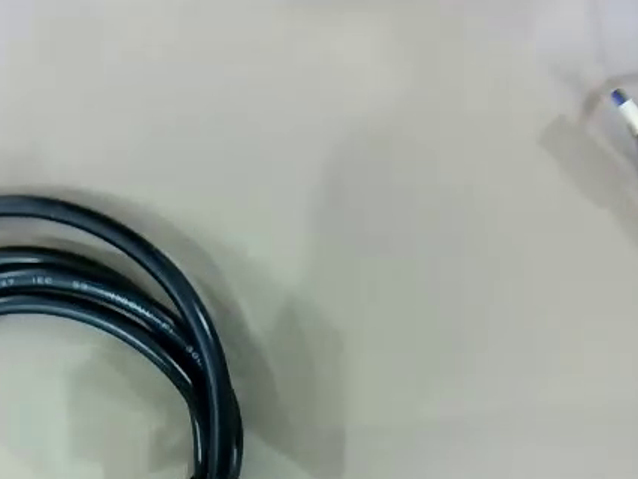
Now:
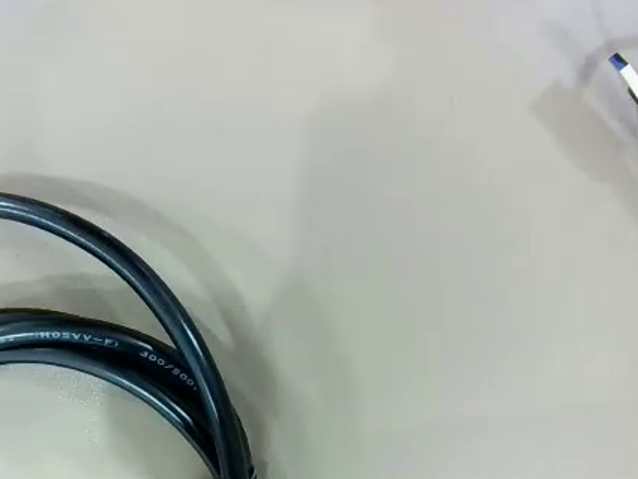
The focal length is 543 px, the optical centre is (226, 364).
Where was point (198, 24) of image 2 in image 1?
[236, 56]
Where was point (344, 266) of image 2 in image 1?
[362, 282]
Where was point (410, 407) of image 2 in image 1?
[420, 415]
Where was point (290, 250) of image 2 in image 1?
[314, 266]
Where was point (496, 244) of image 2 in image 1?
[502, 265]
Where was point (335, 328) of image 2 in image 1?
[352, 339]
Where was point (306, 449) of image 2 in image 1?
[322, 452]
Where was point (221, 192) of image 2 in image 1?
[253, 211]
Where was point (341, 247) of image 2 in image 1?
[360, 264]
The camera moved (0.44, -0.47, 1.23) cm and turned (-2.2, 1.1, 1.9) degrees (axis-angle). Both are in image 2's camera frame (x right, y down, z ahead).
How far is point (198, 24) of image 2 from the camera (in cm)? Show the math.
Same point in image 1: (236, 56)
Lens distortion: too large to triangulate
Depth ≈ 11.8 cm
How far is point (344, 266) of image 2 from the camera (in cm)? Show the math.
Same point in image 1: (362, 282)
Lens distortion: small
With the camera's turn undone = (362, 282) rotated by (2.2, -1.1, -1.9) degrees = (349, 257)
Shift in y = 257 - 266 = -9 px, too small to triangulate
Depth ≈ 13.9 cm
